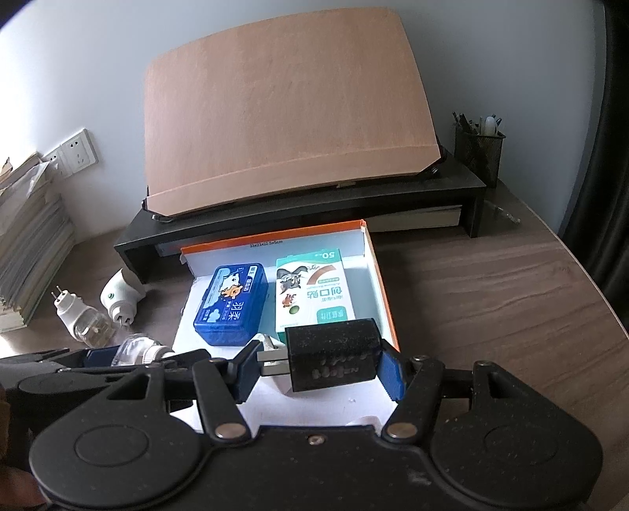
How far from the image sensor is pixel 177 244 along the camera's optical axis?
404 millimetres

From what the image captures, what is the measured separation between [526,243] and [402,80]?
0.888ft

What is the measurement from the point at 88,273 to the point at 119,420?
557 mm

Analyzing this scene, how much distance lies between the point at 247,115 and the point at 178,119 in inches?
4.07

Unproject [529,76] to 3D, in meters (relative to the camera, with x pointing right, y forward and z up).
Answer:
(0.412, 0.354, 0.385)

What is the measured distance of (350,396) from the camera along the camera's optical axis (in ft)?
0.74

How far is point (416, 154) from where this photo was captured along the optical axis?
310 mm

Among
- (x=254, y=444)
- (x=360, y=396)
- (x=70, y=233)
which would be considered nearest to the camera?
(x=254, y=444)

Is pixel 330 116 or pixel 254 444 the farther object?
pixel 330 116

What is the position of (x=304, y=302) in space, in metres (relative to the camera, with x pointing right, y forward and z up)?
(-0.012, 0.266, -0.025)

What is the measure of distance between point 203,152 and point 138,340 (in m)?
0.26

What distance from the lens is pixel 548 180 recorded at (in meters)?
0.50

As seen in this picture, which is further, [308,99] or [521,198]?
[521,198]

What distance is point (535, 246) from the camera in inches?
12.43

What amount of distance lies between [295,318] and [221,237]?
16.3 centimetres

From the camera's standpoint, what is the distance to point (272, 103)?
0.32 m

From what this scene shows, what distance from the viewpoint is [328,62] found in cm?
30.8

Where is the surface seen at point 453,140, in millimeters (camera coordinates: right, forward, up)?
(252, 461, 249)

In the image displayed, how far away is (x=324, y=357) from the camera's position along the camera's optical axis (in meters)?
0.11

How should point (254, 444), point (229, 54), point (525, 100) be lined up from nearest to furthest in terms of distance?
point (254, 444)
point (229, 54)
point (525, 100)

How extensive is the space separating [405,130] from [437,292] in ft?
0.65

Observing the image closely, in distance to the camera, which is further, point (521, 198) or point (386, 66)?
point (521, 198)

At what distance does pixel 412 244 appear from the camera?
35.3cm
